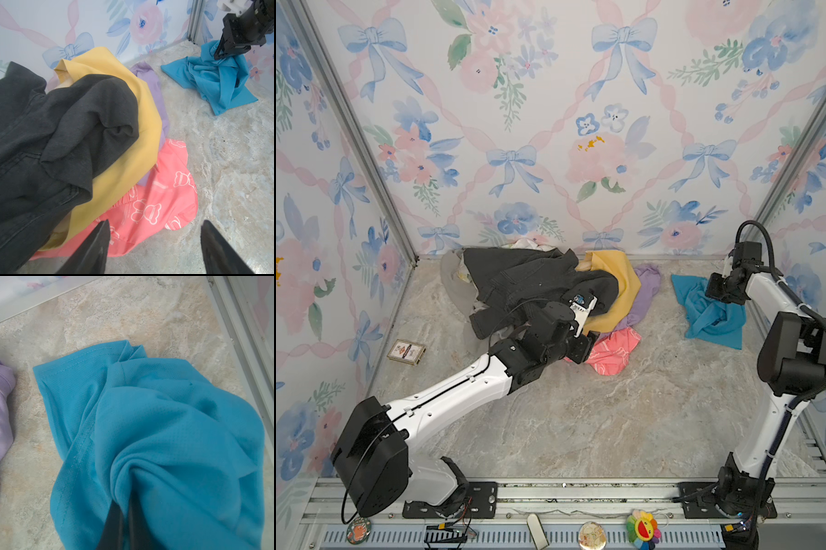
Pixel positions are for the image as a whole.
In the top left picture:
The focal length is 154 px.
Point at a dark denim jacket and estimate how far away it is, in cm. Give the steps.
Position in the image: (10, 130)
Opposite edges: (39, 76), (39, 248)
Apparent size = 248 − 76 = 172 px
Real size ≈ 22.8 cm
Depth = focal length × real size ÷ apparent size = 154 × 22.8 ÷ 172 = 20.4 cm
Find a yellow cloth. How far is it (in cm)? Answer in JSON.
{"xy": [146, 137], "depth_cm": 26.3}
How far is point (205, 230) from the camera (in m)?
0.084
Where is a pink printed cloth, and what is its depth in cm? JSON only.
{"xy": [152, 201], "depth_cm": 27.1}
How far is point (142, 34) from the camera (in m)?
0.545
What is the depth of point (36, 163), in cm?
19.3
